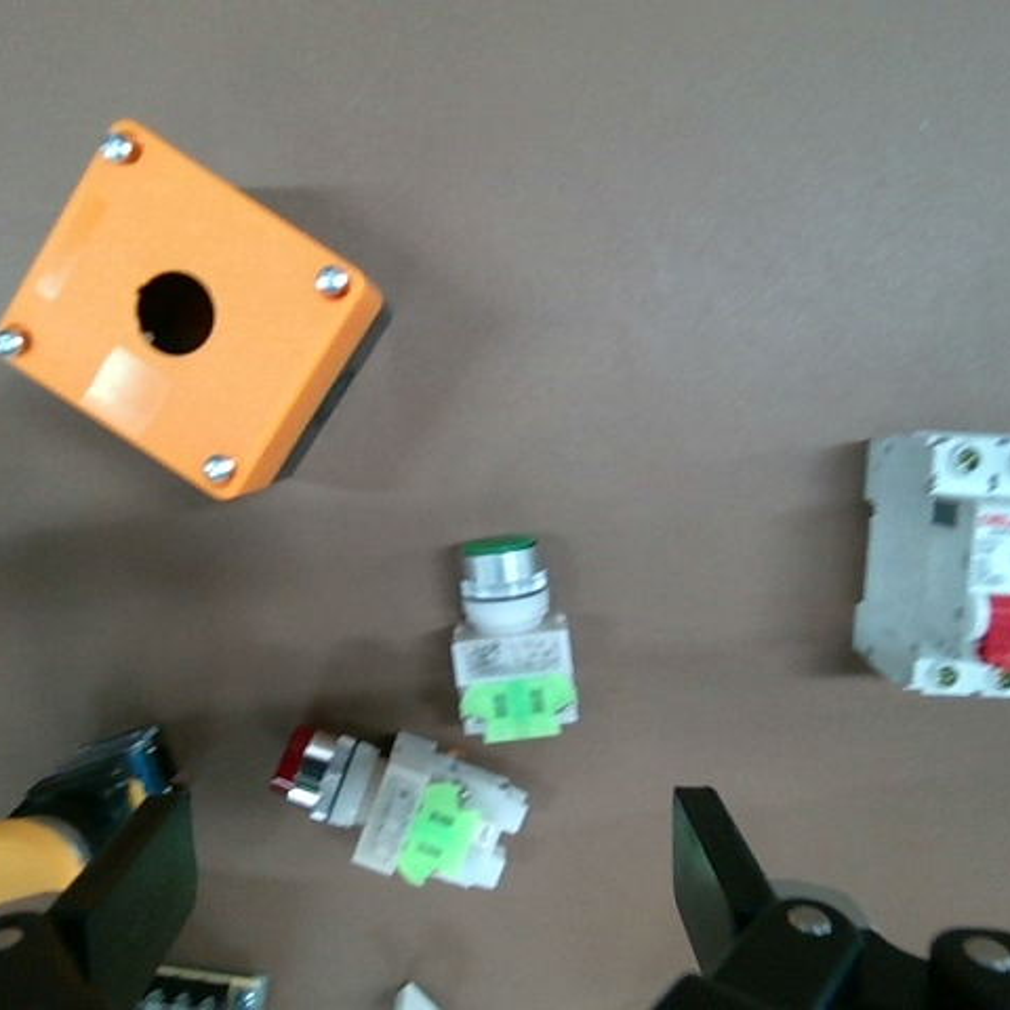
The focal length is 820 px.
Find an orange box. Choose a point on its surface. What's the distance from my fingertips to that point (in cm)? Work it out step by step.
Where the fingertips would meet: pixel (433, 804), depth ≈ 16.4 cm
Orange box: pixel (190, 306), depth ≈ 22.2 cm
Ahead = object depth - fingertip depth = 22.2 - 16.4 = 5.8 cm
Right of the fingertips ≈ -7.0 cm
Down from the fingertips ≈ -11.5 cm
Straight-line distance = √(ahead² + right² + down²) = √(5.8² + (-7.0)² + (-11.5)²) = 14.7 cm
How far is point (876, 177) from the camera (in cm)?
26.5
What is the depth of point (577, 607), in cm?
28.4
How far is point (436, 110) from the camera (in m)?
0.266
